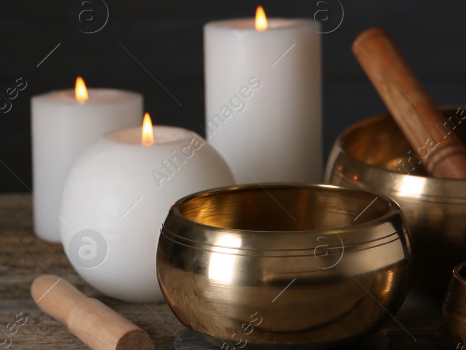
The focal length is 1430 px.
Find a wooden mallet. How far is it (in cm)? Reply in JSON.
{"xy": [411, 106], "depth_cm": 82.5}
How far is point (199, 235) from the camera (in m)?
0.665
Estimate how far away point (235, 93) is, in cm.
87.4
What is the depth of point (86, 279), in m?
0.805
